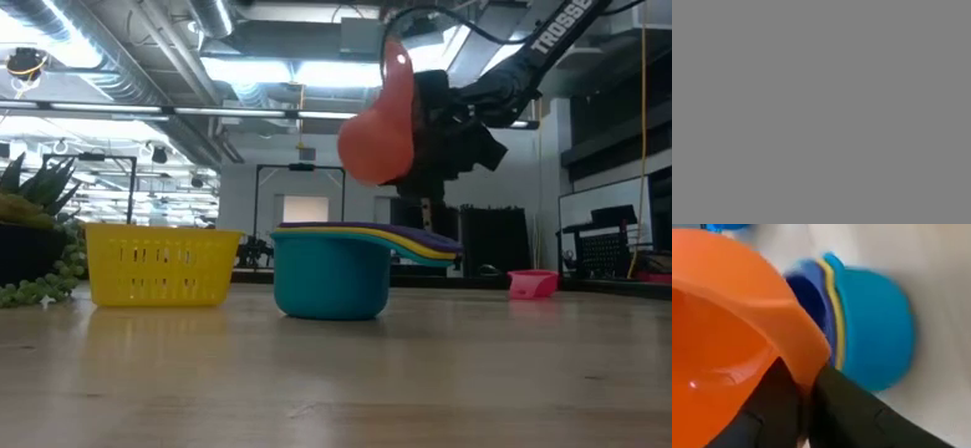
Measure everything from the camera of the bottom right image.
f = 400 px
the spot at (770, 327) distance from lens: 8.9 cm.
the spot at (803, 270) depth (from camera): 22.1 cm.
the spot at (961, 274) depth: 21.0 cm.
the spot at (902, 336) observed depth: 22.1 cm.
